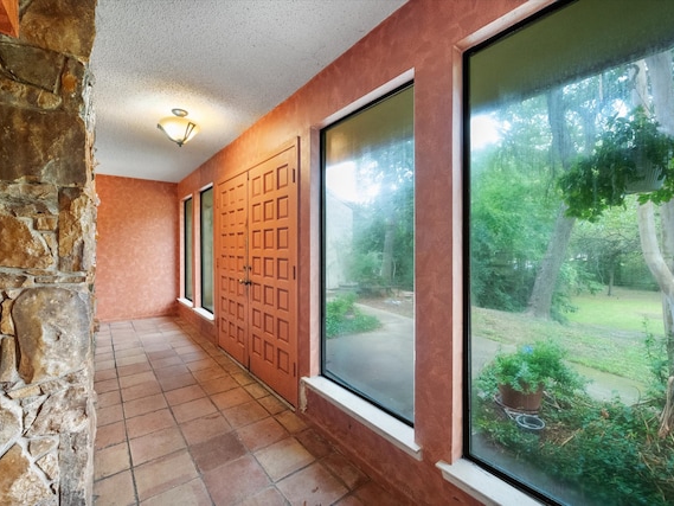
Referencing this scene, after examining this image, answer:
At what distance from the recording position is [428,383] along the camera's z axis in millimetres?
1495

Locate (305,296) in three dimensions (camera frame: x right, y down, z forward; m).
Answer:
(-0.26, 0.34, 2.30)

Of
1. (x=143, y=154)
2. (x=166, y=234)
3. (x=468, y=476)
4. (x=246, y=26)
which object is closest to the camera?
(x=468, y=476)

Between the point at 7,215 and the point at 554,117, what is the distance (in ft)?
7.11

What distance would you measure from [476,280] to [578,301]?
376 millimetres

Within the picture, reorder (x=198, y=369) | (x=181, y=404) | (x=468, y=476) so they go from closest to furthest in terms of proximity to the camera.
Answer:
1. (x=468, y=476)
2. (x=181, y=404)
3. (x=198, y=369)

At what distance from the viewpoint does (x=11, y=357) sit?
1049 millimetres

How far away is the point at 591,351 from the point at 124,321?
6.22m

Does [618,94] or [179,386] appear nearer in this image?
[618,94]

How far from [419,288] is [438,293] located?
0.11 metres

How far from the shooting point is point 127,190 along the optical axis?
5199 mm

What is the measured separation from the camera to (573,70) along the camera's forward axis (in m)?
1.20

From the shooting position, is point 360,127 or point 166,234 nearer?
point 360,127

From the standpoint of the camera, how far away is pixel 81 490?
118cm

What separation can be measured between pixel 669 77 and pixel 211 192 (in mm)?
4621

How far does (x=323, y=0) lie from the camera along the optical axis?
1.53 meters

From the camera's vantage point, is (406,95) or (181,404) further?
(181,404)

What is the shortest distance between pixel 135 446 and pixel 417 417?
1909 millimetres

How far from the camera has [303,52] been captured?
1.93 m

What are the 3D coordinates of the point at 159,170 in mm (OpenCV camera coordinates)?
(-2953, -1372, 4773)

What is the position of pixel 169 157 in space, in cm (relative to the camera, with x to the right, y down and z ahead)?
(-239, -137, 412)

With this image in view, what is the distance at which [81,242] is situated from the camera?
1181 millimetres

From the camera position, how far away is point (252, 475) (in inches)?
69.0
